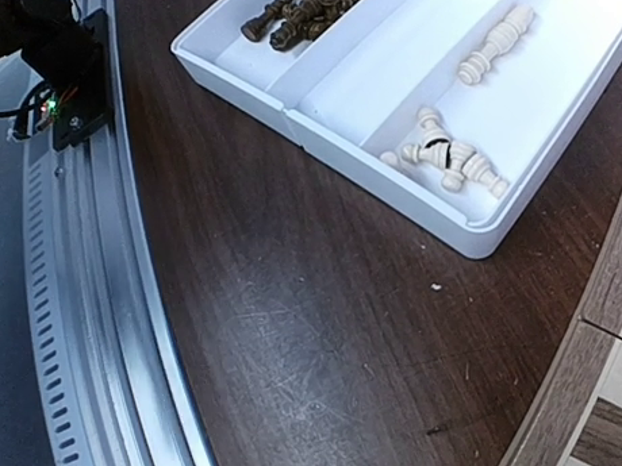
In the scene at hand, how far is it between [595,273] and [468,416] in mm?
95

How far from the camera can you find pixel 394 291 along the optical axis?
24.2cm

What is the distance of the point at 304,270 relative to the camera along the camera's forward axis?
26.3 cm

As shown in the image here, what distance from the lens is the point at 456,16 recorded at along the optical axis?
0.30 metres

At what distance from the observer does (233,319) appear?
0.27 metres

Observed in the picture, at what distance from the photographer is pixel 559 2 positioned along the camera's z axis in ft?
0.92

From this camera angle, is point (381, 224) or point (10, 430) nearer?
point (381, 224)

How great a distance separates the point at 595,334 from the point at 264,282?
0.596 feet

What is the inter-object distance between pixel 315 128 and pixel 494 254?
0.389ft

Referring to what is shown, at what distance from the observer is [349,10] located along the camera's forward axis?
0.29 metres

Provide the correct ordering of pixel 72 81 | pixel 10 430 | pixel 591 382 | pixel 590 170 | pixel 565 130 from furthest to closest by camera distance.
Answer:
pixel 72 81, pixel 10 430, pixel 590 170, pixel 565 130, pixel 591 382

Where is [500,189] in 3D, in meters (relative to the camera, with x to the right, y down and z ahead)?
(0.101, -0.024, 0.231)

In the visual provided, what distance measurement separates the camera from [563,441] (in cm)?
16.5

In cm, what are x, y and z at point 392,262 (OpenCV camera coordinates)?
(4.5, 1.6, 24.9)

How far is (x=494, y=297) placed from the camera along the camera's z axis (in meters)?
0.22

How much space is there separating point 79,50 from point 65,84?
38mm

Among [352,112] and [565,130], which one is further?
[352,112]

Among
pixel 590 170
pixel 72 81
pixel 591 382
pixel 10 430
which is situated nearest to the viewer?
pixel 591 382

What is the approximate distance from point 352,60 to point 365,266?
153 mm

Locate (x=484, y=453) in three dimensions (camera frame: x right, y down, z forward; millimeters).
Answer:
(83, 108, 195)

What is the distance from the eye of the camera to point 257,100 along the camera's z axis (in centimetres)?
27.7

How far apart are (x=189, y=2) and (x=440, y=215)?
358 mm

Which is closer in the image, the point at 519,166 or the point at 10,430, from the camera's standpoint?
the point at 519,166
